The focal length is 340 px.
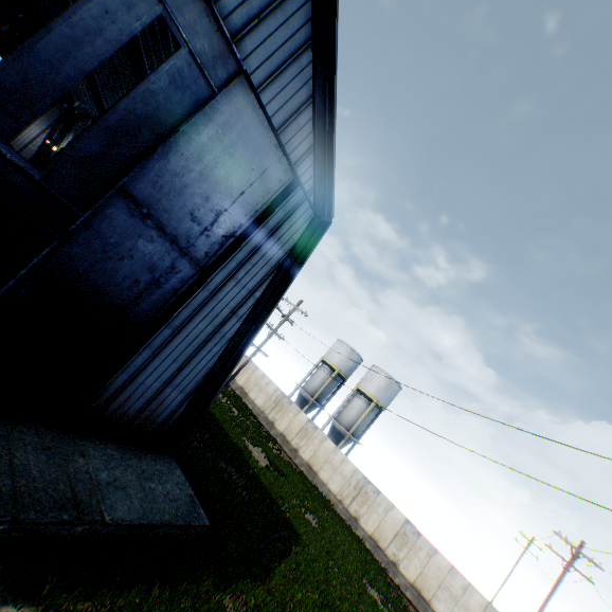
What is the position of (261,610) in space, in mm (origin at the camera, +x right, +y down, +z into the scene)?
(-1413, 9356, 10710)

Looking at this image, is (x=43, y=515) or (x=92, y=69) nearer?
(x=92, y=69)

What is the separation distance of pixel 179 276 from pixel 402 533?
84.3 ft

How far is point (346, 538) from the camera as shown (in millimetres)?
22862

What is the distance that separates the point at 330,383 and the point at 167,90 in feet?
121

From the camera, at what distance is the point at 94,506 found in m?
8.31

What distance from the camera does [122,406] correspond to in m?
11.1

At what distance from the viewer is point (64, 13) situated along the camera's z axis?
593 cm

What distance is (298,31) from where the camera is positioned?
9142 mm

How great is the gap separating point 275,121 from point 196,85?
2677mm

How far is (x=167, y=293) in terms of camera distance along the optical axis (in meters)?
10.3

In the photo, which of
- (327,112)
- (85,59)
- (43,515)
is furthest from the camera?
(327,112)

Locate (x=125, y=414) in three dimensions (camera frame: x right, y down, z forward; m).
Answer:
(-6.10, 3.64, 11.34)

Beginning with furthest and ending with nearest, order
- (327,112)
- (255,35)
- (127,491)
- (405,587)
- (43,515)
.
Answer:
(405,587), (327,112), (127,491), (255,35), (43,515)

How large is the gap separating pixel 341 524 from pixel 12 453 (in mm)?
23279

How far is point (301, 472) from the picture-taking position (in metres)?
28.9

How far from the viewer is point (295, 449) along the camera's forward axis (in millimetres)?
31573

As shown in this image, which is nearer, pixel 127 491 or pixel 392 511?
pixel 127 491

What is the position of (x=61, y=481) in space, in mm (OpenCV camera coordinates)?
(-5925, 4230, 8154)

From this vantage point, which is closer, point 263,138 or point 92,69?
point 92,69

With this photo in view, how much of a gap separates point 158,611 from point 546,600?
21276mm

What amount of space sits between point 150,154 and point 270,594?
1375 centimetres

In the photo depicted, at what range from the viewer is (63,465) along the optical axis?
8.59 metres
